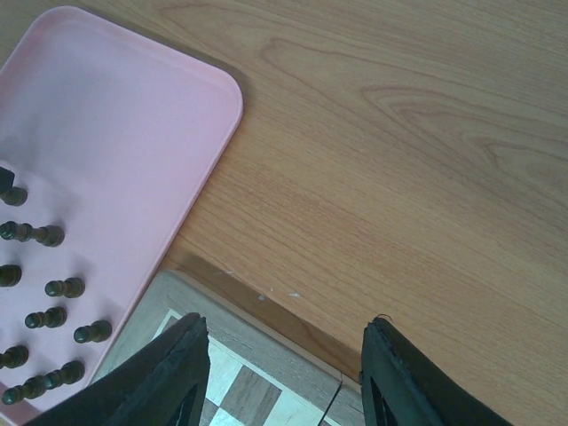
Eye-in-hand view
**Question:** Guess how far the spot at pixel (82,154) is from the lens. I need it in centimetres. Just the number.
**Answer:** 29.3

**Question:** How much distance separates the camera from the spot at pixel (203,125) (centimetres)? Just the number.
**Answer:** 28.2

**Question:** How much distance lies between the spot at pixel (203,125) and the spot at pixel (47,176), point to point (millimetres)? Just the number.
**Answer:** 142

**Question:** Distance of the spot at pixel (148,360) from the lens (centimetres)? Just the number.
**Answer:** 6.4

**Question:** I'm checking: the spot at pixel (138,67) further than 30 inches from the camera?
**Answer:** No.

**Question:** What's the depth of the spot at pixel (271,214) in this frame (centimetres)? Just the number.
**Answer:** 26.6

